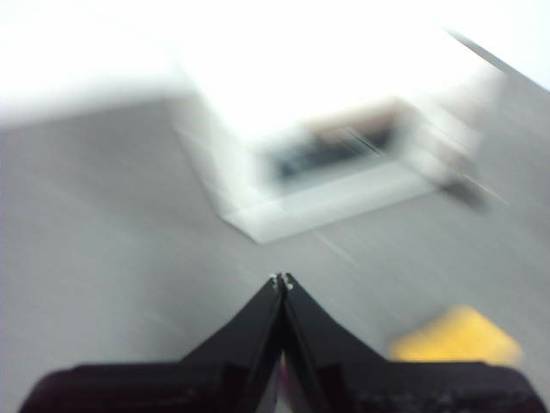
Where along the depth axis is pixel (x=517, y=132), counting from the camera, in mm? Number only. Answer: 762
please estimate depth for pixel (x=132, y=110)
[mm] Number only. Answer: 738
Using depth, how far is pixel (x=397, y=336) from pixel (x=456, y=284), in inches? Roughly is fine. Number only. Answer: 5
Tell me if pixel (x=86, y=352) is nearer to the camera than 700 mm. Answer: yes
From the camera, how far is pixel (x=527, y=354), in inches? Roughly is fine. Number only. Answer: 18
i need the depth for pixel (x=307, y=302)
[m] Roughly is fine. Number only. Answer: 0.11
